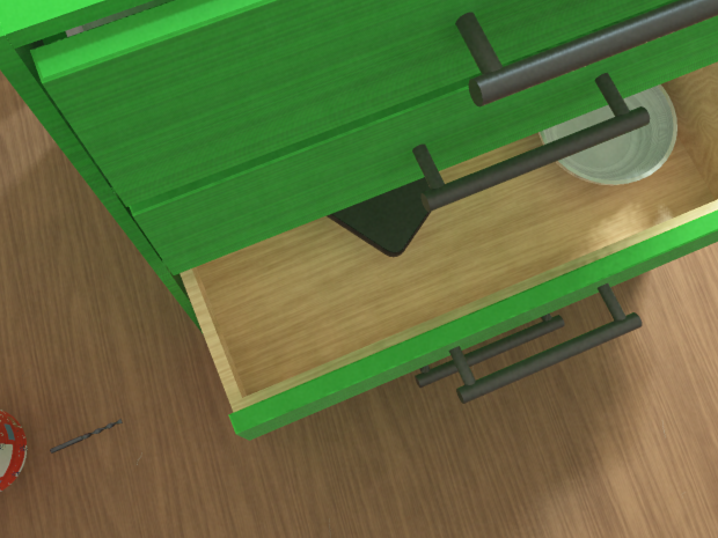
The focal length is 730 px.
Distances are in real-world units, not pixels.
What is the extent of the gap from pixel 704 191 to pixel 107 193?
0.47 m

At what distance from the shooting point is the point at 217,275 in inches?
21.53

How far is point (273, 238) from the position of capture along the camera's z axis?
0.56 m

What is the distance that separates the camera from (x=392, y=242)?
555 mm

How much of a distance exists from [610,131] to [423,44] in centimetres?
15.9

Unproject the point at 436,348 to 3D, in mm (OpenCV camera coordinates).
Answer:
(45, 47, 437)

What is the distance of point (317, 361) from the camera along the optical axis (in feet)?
1.76

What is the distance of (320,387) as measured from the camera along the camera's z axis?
1.397 feet

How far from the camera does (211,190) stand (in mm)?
334

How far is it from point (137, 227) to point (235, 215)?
5.0 cm

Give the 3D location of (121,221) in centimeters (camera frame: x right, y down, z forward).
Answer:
(-11.6, -2.3, 35.2)

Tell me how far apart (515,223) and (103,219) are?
0.38m

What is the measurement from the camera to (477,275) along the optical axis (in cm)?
56.1

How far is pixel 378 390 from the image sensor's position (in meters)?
0.66

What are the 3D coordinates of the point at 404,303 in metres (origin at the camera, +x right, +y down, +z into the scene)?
(0.034, 0.026, 0.552)

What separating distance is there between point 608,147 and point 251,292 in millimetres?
303

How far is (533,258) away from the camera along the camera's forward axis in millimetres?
568

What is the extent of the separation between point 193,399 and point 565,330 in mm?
345
